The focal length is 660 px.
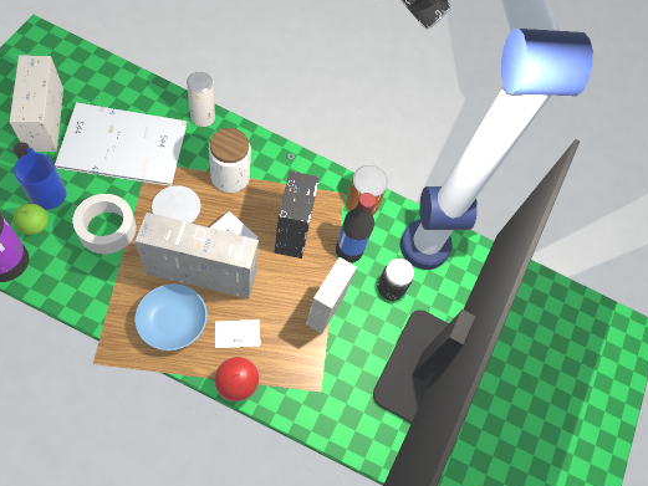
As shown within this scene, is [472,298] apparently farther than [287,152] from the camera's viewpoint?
No

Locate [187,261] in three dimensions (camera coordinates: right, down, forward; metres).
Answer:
(-0.249, 0.034, 1.240)

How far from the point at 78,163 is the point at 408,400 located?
833 mm

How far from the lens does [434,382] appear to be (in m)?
1.17

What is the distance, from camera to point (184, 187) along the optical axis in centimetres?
143.4

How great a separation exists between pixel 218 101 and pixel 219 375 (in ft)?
4.64

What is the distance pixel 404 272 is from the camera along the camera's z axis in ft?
4.30

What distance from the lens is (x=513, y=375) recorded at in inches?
52.95

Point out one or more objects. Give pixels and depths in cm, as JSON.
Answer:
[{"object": "box", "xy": [36, 103], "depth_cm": 135.6}, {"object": "card", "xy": [236, 333], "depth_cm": 132.0}, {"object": "monitor", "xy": [455, 353], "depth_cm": 110.1}]

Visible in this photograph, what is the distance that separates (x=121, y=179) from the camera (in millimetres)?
1430

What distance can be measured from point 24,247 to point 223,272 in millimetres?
391

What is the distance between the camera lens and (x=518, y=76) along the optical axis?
83.1 cm

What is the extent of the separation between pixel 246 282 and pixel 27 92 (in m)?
0.59

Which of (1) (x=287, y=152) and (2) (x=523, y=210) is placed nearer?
(2) (x=523, y=210)

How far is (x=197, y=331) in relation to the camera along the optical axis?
1.30 meters

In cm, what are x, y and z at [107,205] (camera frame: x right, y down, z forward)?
(-43.2, -7.5, 137.0)

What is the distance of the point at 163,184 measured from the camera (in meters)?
1.44
